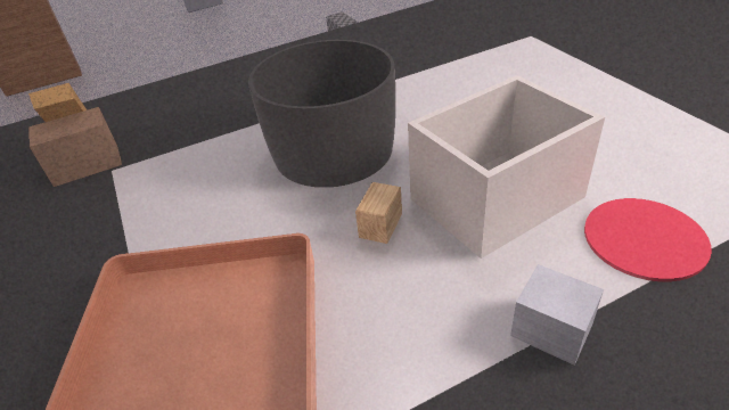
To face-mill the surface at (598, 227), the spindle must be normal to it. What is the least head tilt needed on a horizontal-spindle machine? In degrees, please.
around 90°
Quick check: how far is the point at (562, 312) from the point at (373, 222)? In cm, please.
around 18 cm
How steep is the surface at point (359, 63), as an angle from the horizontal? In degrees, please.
around 89°
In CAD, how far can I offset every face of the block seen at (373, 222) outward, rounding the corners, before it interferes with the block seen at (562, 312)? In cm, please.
around 13 cm
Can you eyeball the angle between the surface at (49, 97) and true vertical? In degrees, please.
around 53°
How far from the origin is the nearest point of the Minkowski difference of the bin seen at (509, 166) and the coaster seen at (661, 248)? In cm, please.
around 2 cm
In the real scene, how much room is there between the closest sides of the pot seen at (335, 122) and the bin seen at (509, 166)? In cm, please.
around 5 cm
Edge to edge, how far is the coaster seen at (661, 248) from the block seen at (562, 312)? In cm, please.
around 6 cm
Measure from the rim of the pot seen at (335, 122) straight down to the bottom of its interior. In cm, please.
around 10 cm
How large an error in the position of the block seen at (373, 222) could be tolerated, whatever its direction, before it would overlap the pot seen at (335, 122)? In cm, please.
around 4 cm
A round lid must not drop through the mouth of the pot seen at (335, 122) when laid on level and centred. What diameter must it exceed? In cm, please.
around 14 cm
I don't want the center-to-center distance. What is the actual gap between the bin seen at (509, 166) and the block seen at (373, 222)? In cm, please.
around 2 cm
